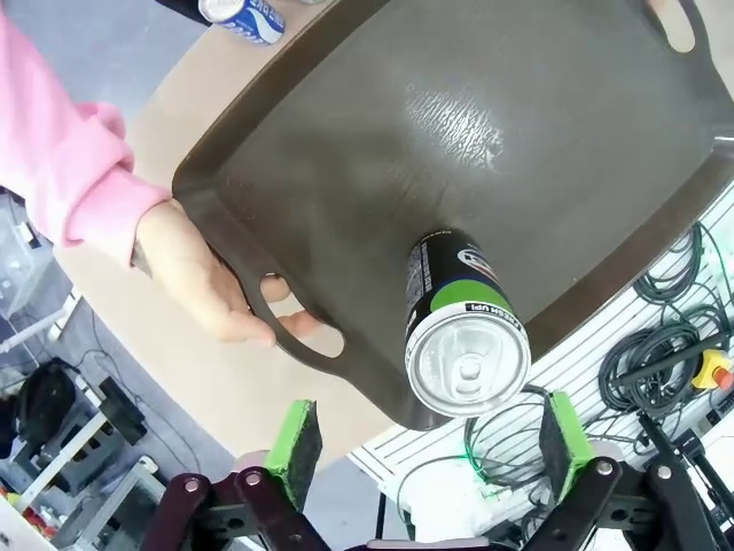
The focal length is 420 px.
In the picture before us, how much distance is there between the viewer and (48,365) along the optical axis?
5.773 feet

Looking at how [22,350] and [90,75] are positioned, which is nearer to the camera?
[90,75]

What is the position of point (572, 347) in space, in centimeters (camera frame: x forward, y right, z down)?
(69.1, 38.3, 12.4)

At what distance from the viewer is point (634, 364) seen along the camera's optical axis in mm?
662

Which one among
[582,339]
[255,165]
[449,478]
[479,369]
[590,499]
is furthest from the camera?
[449,478]

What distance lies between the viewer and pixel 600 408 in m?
0.721

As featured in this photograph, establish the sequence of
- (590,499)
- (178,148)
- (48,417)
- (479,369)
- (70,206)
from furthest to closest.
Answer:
(48,417), (178,148), (70,206), (479,369), (590,499)

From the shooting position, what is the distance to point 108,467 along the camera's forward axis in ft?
6.335

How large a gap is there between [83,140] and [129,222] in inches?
2.60

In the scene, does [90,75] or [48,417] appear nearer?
[90,75]

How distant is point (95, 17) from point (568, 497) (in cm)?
204.5

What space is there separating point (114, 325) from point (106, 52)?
1.388 metres

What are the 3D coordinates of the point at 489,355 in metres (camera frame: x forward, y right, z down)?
(0.172, 0.054, 0.033)

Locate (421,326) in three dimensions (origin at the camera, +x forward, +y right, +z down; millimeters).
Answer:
(176, 24, 20)

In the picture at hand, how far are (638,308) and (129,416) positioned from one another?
2.110m

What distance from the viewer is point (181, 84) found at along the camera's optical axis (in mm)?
475

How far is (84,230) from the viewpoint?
22.1cm

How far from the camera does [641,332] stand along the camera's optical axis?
2.176 ft

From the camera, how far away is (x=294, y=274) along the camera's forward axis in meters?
0.328

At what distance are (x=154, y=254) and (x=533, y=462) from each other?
32.64 inches

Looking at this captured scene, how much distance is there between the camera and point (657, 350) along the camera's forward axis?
655 mm

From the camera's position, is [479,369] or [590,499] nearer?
[590,499]

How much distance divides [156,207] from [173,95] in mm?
346
